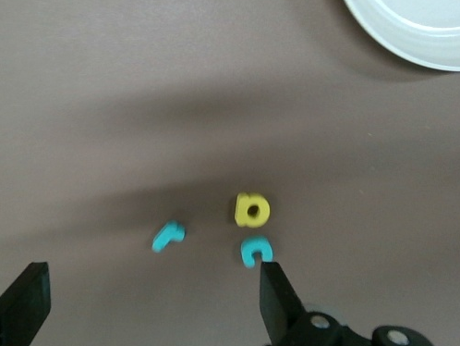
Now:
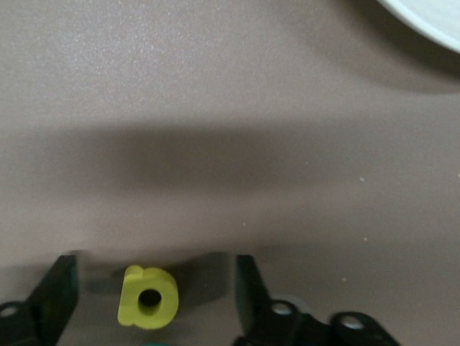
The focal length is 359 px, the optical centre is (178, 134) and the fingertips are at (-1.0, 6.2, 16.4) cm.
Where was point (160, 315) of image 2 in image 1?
[260, 219]
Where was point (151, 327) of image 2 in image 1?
[256, 226]
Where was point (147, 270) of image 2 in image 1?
[250, 194]
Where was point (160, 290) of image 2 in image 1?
[258, 205]
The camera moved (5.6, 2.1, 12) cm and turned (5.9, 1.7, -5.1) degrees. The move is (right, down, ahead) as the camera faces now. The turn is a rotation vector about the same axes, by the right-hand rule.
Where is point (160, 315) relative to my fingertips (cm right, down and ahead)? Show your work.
In image 1: (260, 219)
Lens distortion: small
Corrected for the turn = (260, 219) rotated by (-5.9, -1.7, 5.1) degrees = (242, 265)
Shift in x = 242 - 160 = 82 px
Pixels from centre = 242 - 178 = 64 px
Depth = (focal length * move right - pixels from centre * move ahead) / shift = (359 * 5.6 - 64 * 12) / 82 = (2010.4 - 768) / 82 = 1242.4 / 82 = 15.2 cm
Right of the camera = (x - centre x) * depth / focal length = (160 - 178) * 15.2 / 359 = -0.8 cm
Down from the camera = (y - centre y) * depth / focal length = (315 - 134) * 15.2 / 359 = 7.7 cm
Offset = (right, down, depth) - fingertips = (-0.8, 7.7, 15.2) - (-1.0, 6.2, 16.4) = (0.2, 1.5, -1.2) cm
Is that point where the fingertips would close? maybe
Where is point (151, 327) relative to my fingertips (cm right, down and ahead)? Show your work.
In image 1: (256, 226)
Lens distortion: small
Corrected for the turn = (256, 226) rotated by (-5.9, -1.7, 5.1) degrees = (237, 272)
Shift in x = 237 - 151 = 86 px
Pixels from centre = 237 - 178 = 59 px
Depth = (focal length * move right - pixels from centre * move ahead) / shift = (359 * 5.6 - 59 * 12) / 86 = (2010.4 - 708) / 86 = 1302.4 / 86 = 15.1 cm
Right of the camera = (x - centre x) * depth / focal length = (151 - 178) * 15.1 / 359 = -1.1 cm
Down from the camera = (y - centre y) * depth / focal length = (327 - 134) * 15.1 / 359 = 8.1 cm
Offset = (right, down, depth) - fingertips = (-1.1, 8.1, 15.1) - (-1.0, 6.2, 16.4) = (-0.1, 1.9, -1.3) cm
Is that point where the fingertips would close? no
